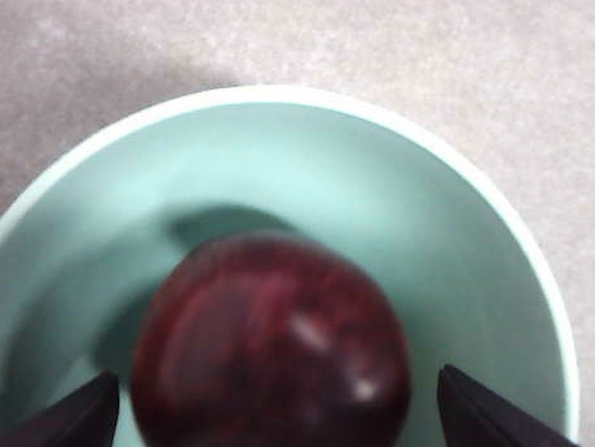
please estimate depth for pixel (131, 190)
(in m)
The depth is 0.130m.

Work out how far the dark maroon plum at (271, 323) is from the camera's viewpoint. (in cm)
Approximately 10.7cm.

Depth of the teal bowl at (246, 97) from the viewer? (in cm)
Approximately 11.2cm.

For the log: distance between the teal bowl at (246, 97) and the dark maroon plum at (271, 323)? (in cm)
It's about 4.3cm.

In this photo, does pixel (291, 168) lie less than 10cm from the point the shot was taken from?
No.

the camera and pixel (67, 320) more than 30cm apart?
No.

